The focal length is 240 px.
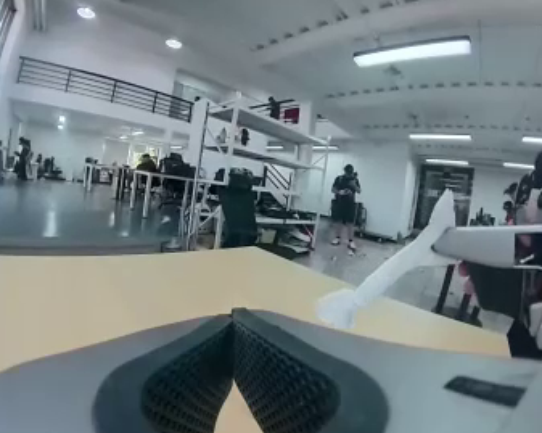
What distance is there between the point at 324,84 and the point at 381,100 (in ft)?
3.226

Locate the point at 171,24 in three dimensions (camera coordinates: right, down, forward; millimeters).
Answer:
(-953, -1971, 1922)

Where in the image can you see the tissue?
[394,269]

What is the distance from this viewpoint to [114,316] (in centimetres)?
39.2

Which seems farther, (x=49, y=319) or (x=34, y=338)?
(x=49, y=319)

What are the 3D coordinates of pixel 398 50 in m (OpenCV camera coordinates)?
(1.227, -1.482, 1.893)

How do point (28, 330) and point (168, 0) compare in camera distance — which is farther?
point (168, 0)

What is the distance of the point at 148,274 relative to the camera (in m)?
0.604

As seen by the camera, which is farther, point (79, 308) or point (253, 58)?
point (253, 58)

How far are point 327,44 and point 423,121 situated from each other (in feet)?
10.497

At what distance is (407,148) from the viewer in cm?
507.1

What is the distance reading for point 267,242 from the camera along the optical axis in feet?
7.795

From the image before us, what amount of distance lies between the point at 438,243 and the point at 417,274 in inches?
161.15

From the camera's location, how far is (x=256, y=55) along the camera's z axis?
9.087ft

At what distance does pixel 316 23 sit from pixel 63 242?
3.304 meters

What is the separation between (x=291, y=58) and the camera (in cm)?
287.7

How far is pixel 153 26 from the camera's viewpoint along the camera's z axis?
186.6 centimetres

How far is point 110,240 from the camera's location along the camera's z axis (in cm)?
204.5
